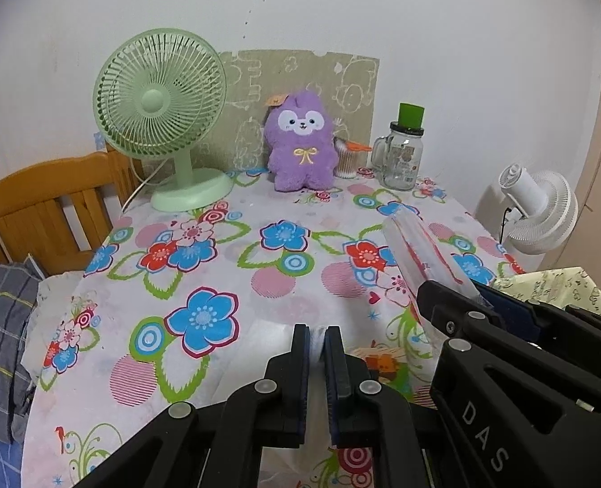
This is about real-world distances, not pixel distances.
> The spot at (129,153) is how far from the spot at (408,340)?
About 47.4 cm
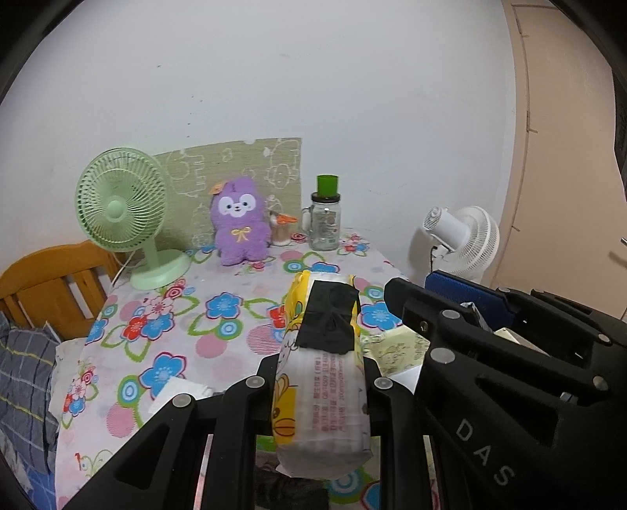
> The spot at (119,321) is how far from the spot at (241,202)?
About 39.0 cm
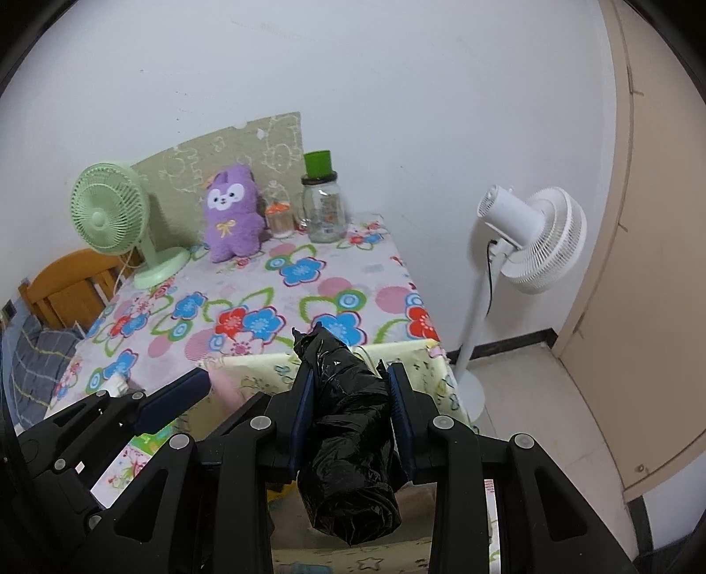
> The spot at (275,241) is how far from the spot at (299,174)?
About 17.3 cm
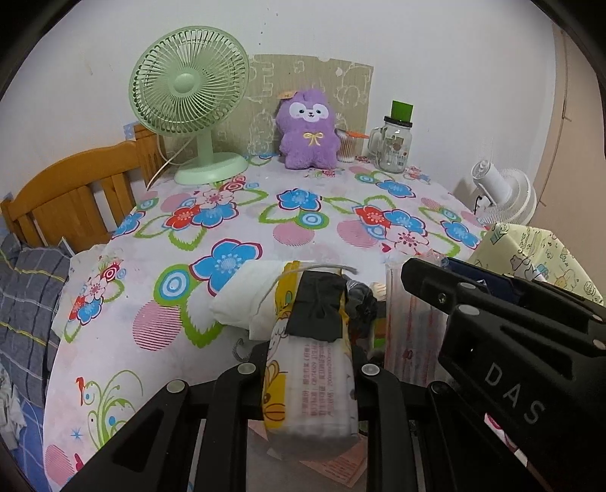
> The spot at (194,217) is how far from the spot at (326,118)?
About 36.4 cm
